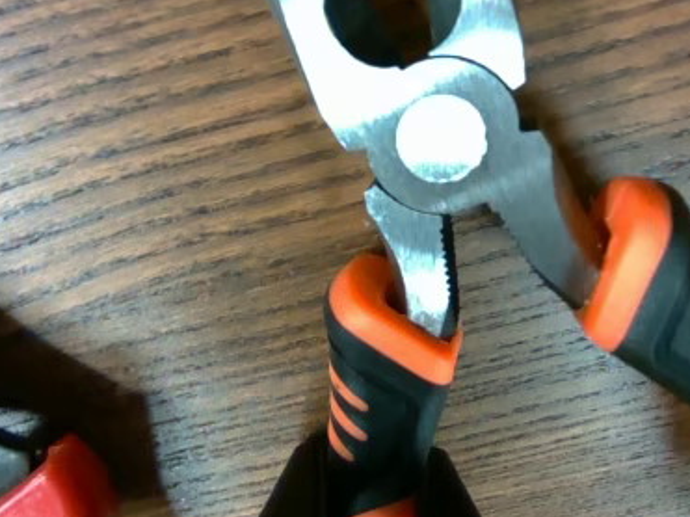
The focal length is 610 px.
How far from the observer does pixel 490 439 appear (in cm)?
9.6

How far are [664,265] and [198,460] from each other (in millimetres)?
74

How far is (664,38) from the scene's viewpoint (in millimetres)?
74

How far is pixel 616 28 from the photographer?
74 millimetres

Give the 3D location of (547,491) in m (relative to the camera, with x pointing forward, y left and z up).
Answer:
(0.100, -0.034, -0.039)

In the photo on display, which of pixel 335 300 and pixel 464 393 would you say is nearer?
pixel 335 300

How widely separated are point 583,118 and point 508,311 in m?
0.029

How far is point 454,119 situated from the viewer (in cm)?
6.3

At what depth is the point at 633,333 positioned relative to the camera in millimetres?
64

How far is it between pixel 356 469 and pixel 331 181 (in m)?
0.037

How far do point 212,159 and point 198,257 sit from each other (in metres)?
0.014

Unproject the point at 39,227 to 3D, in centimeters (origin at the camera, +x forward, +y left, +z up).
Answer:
(8.2, 4.1, 0.4)

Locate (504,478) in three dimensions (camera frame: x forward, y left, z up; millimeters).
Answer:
(99, -27, -37)

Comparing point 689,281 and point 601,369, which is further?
point 601,369

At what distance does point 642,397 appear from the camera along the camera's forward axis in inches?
3.70

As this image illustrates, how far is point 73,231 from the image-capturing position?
8.3 centimetres

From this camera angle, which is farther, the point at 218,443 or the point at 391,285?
the point at 218,443

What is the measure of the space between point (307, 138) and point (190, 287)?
27mm

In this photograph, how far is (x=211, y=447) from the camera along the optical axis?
0.096 m

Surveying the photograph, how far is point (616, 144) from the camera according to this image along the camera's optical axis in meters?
0.079
